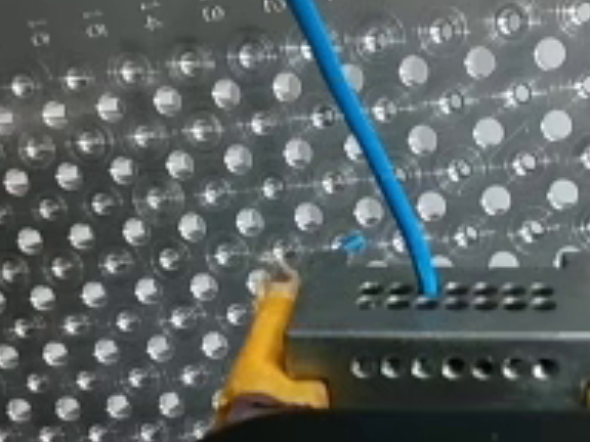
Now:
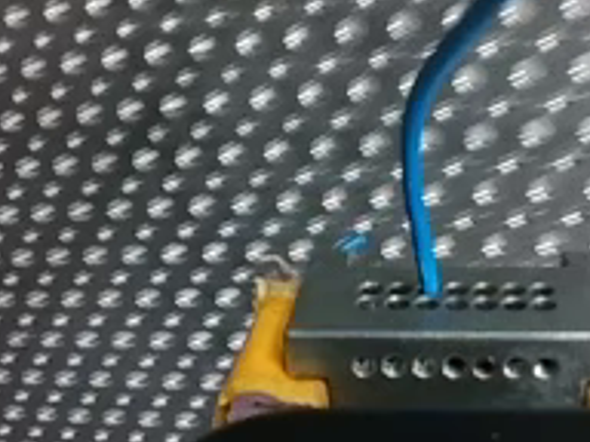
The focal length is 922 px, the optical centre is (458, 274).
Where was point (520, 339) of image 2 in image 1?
moved
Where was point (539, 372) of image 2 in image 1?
moved
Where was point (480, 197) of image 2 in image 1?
out of view
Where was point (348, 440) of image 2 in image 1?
on the gripper
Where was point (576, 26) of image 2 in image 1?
[144, 313]
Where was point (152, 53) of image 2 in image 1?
out of view
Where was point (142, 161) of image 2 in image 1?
out of view
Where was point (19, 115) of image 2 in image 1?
out of view
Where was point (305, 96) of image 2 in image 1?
out of view
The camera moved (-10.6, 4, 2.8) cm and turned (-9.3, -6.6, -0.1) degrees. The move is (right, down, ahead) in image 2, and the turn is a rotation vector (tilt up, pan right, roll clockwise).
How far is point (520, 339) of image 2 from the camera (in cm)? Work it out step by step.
Same point in image 1: it moved, so can't triangulate
Estimated depth ≈ 11.5 cm
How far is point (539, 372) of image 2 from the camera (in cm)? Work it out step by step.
Same point in image 1: it moved, so can't triangulate
Estimated depth ≈ 11.7 cm
